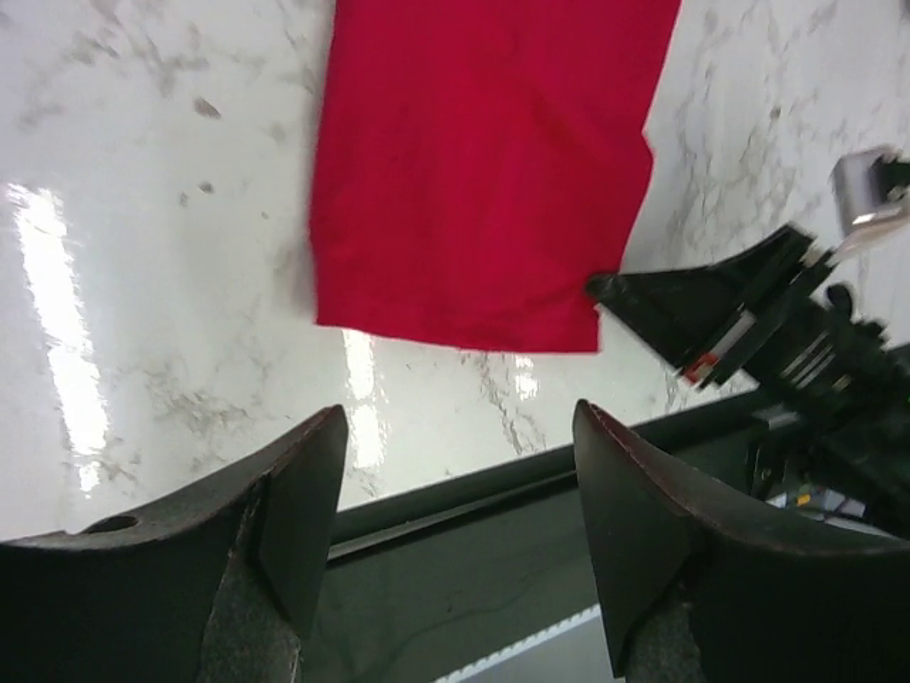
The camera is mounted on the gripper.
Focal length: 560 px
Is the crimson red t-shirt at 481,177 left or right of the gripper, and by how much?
right by 12 millimeters
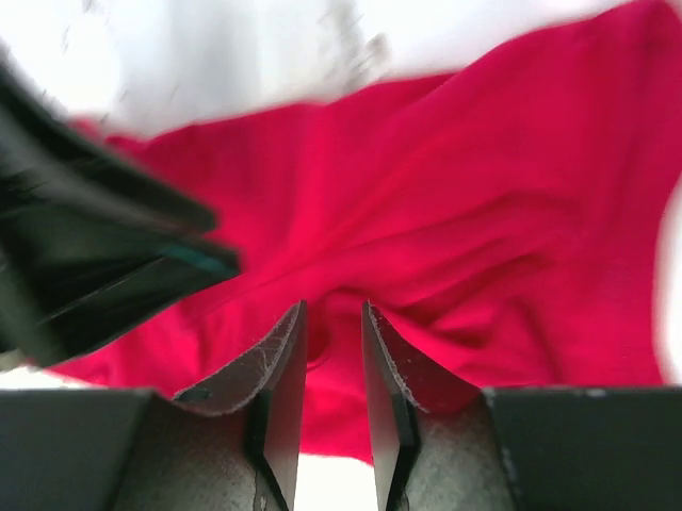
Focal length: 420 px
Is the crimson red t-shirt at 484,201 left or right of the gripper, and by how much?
right by 67 millimeters
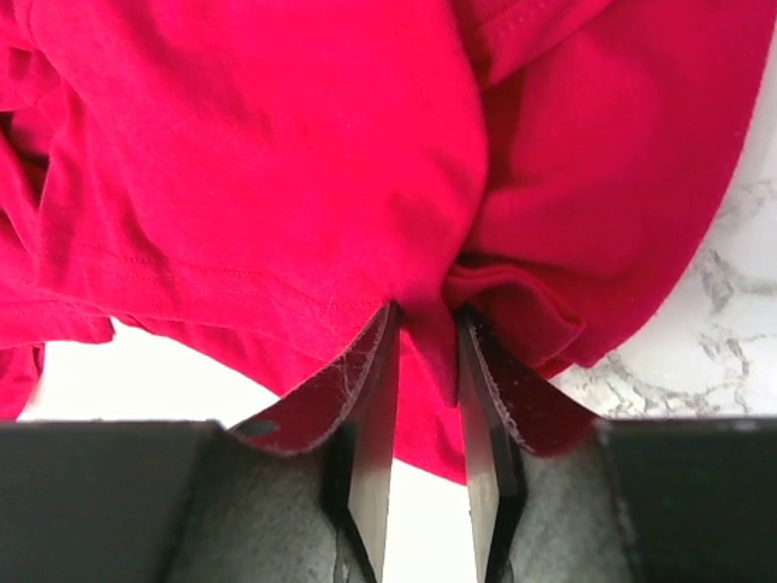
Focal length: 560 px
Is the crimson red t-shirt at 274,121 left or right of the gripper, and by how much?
left by 38 millimeters
